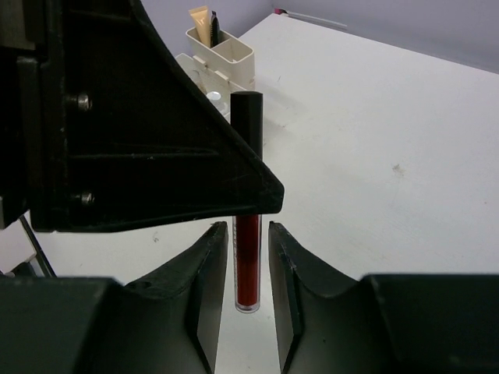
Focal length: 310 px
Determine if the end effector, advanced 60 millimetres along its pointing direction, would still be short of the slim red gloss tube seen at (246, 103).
no
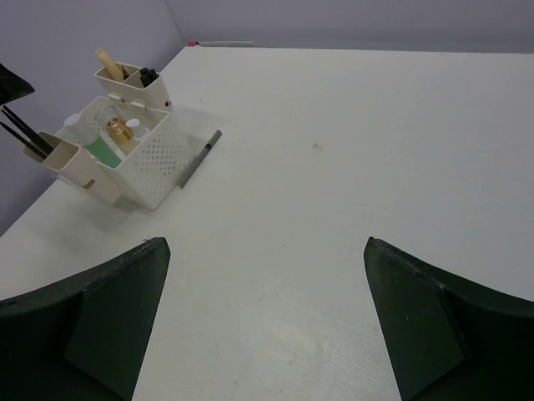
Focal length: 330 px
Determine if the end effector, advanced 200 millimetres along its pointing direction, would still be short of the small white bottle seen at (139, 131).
yes
